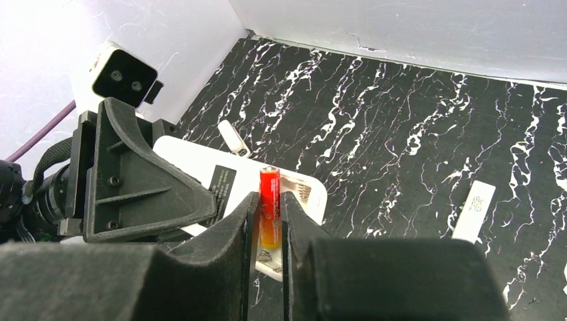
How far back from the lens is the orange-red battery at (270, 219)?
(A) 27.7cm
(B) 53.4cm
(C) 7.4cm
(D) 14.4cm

D

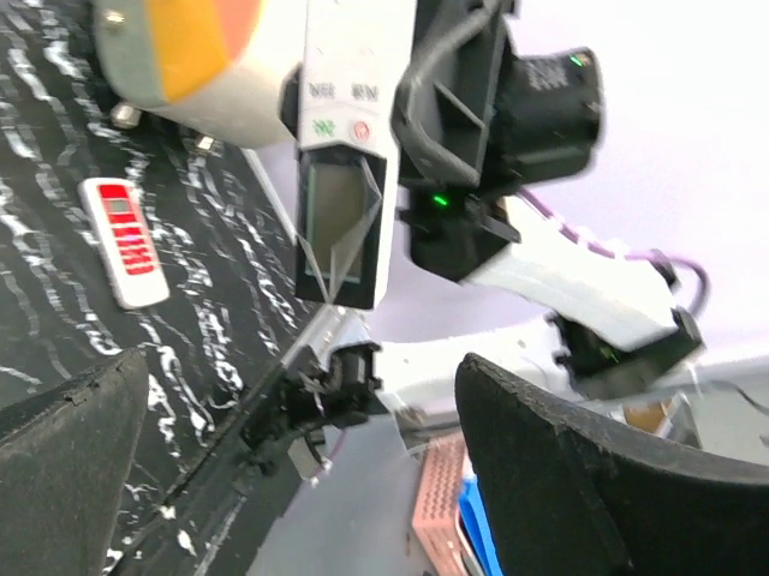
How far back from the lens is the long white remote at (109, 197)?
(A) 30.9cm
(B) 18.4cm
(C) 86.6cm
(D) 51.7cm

D

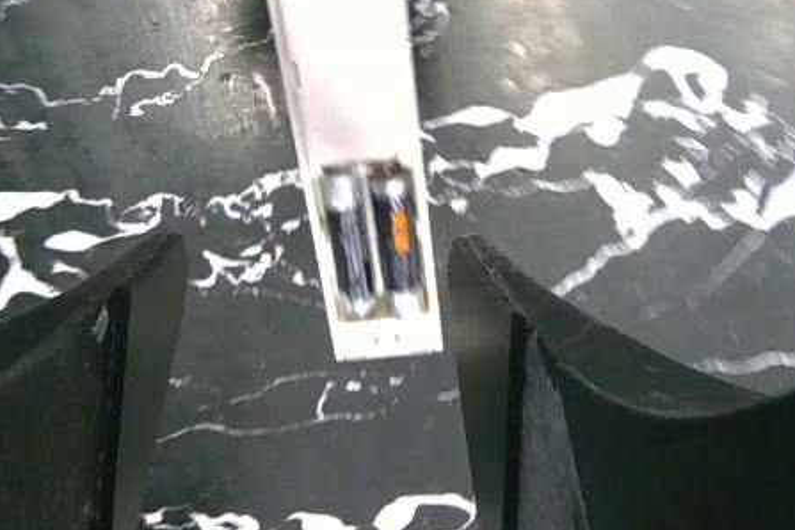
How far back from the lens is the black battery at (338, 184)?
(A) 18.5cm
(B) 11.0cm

A

